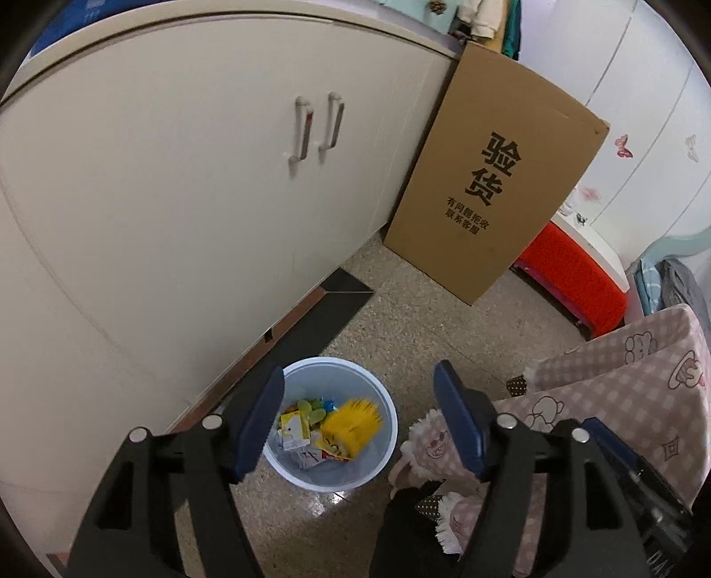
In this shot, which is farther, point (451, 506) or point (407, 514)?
point (407, 514)

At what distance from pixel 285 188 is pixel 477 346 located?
826 millimetres

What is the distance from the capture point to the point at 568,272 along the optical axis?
3.216 feet

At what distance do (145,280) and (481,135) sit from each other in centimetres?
80.8

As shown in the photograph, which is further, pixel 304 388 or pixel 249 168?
pixel 304 388

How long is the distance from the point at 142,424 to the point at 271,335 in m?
0.435

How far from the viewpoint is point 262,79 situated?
21.3 centimetres

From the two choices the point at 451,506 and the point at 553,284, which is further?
the point at 553,284

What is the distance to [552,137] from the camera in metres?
0.480

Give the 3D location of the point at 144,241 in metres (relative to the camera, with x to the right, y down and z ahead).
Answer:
(-0.229, -0.060, 0.223)

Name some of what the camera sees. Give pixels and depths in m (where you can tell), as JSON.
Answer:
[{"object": "pale blue wastebasket", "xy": [385, 444], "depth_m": 0.439}, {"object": "crumpled yellow wrapper", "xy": [351, 428]}]

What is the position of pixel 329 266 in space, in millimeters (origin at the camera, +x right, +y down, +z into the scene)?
(-84, -92, 804)

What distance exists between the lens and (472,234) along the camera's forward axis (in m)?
0.824

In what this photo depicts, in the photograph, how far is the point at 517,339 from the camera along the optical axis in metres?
0.972

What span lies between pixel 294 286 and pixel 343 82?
18.98 inches

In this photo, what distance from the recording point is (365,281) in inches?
37.51

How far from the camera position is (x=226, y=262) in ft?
1.258

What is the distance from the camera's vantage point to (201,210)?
27.5 centimetres
